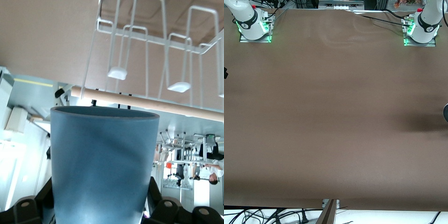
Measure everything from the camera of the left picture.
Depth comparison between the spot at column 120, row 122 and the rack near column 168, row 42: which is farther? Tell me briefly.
The rack near column 168, row 42 is more distant.
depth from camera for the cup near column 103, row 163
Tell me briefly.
Depth: 9.7 cm.
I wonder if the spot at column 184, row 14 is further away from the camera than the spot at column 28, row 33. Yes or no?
No
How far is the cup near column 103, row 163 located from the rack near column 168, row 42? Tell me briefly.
Close to 32.8 cm.
